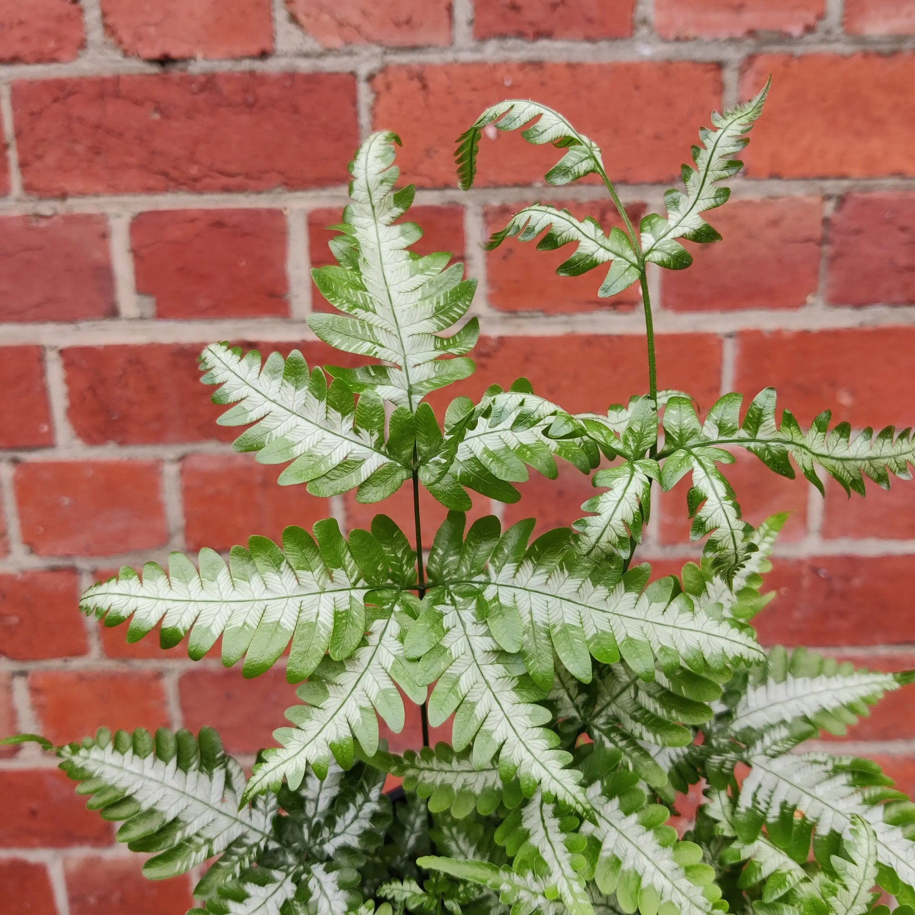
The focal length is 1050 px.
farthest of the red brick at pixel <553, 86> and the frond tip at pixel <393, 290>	The red brick
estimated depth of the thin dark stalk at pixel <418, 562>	540 mm
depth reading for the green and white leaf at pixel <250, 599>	491 mm
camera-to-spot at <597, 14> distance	716 mm
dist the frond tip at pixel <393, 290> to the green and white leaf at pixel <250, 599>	162 mm
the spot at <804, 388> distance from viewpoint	785 mm
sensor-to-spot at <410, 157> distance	742 mm
